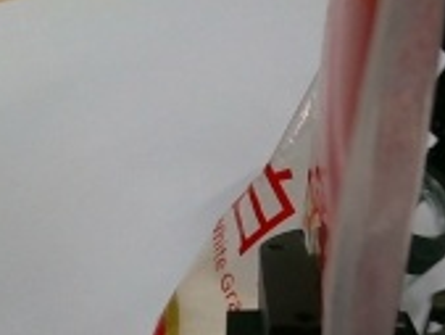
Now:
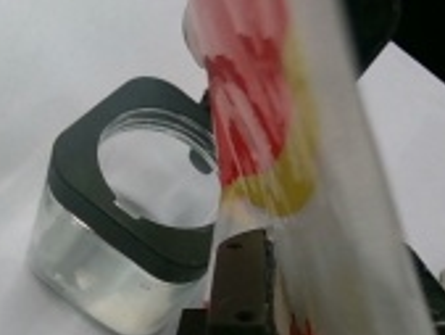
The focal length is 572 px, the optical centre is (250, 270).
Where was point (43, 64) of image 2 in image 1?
[286, 127]
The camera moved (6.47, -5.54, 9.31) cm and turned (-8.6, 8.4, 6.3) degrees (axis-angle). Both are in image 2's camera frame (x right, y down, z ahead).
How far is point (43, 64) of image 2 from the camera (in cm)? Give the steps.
In image 1: (286, 127)
Lens distortion: small
Without the rotation = (286, 127) rotated by (8.6, -8.4, -6.3) degrees = (180, 32)
Disparity in x = 180 - 43 = 137 px
Pixels from centre = 180 - 250 = -70 px
Depth = (focal length × move right - pixels from centre × move ahead) / disparity = (572 × 6.47 - (-70) × 9.31) / 137 = (3700.84 - (-651.7)) / 137 = 4352.54 / 137 = 31.8 cm
